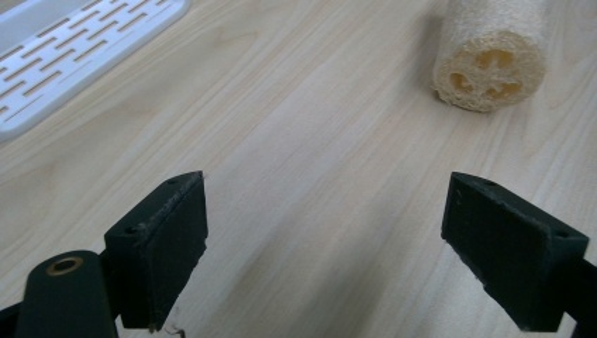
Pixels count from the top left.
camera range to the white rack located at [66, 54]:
18.0 cm
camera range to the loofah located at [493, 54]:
13.6 cm
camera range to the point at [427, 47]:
19.0 cm
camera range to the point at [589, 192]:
14.6 cm
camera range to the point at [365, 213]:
13.9 cm
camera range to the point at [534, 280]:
6.5 cm
